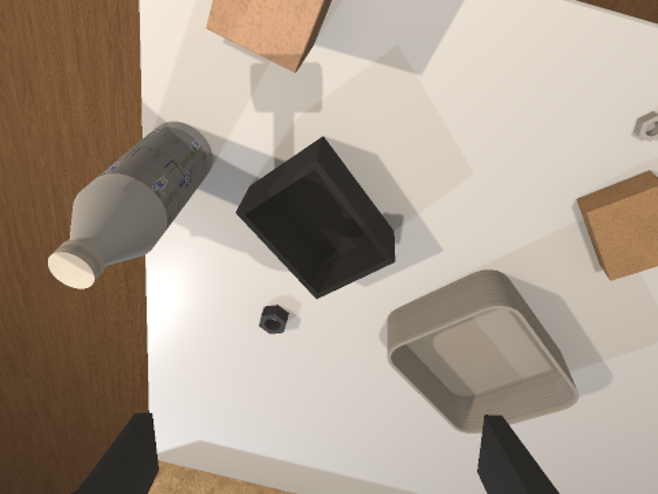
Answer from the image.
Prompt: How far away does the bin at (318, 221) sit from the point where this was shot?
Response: Depth: 17.4 inches.

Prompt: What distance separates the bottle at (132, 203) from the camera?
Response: It's about 11.6 inches away.

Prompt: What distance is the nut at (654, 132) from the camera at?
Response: That's 14.0 inches.

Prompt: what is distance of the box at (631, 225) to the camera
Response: About 15.1 inches.

